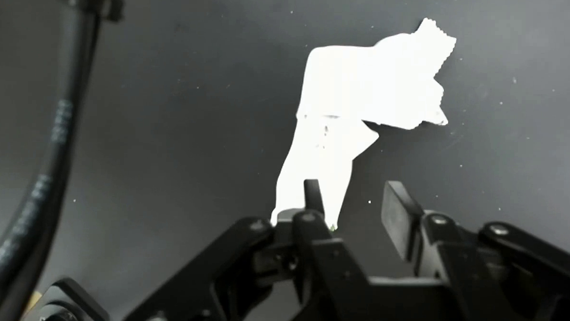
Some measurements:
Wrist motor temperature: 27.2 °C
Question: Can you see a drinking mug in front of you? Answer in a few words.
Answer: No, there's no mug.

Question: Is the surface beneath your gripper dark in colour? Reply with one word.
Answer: Yes

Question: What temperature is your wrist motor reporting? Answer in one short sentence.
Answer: My wrist motor is at 27.2 °C.

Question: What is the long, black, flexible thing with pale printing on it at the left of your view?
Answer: A black cable

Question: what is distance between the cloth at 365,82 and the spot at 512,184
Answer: approx. 15.0 cm

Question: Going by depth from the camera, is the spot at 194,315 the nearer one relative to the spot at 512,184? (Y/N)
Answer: Y

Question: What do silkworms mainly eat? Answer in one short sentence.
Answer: Silkworms mainly eat mulberry leaves.

